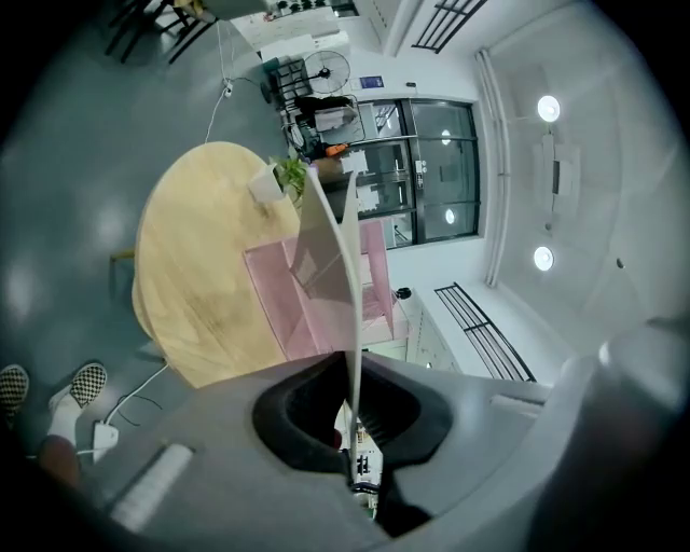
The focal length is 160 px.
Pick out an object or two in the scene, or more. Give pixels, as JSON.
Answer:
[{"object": "notebook", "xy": [334, 259]}]

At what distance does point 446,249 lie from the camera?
3764mm

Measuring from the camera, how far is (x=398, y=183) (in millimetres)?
3300

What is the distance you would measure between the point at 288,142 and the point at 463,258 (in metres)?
5.022

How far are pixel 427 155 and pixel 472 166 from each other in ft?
4.365

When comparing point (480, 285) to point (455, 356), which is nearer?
point (455, 356)

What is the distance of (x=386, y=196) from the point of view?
3.442 meters

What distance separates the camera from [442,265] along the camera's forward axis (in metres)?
3.971

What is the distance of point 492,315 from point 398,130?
15.431 feet

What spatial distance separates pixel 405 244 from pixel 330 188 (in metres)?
2.299

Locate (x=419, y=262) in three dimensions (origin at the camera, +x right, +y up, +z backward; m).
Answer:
(1.959, 0.278, -3.950)

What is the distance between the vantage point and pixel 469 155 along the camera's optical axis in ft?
9.466

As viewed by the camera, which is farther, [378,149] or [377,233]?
[378,149]

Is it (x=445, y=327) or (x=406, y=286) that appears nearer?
(x=445, y=327)

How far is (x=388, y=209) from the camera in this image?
358.0 centimetres

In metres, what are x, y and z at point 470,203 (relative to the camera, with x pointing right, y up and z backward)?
(3.335, 1.845, -3.450)

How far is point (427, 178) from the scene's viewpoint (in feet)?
10.628

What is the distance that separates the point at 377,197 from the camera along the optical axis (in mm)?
3461
